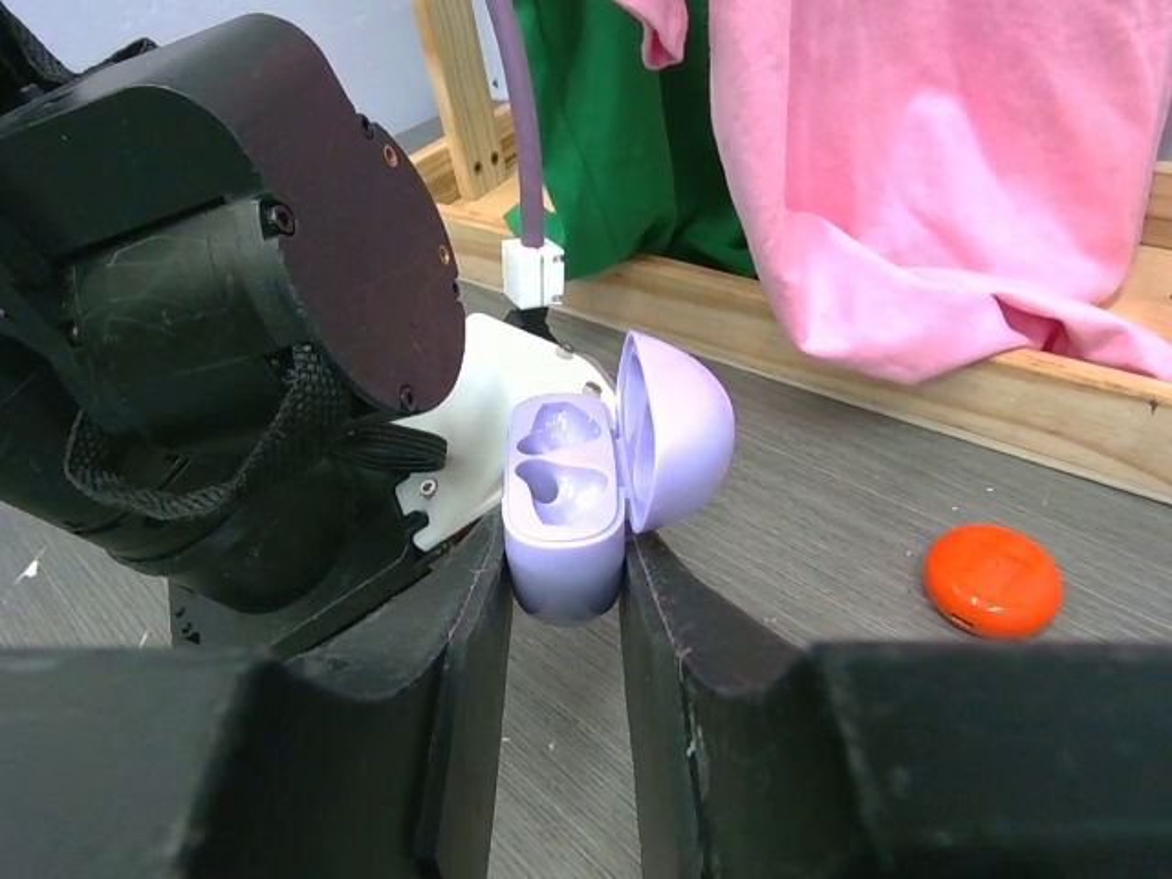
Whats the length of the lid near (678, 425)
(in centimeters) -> About 2.9 centimeters.
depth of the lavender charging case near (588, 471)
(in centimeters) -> 11.9 centimeters or so.
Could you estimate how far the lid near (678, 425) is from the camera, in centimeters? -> Somewhere near 11.0 centimeters.
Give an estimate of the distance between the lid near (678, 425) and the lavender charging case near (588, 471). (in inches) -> My estimate is 0.7 inches.
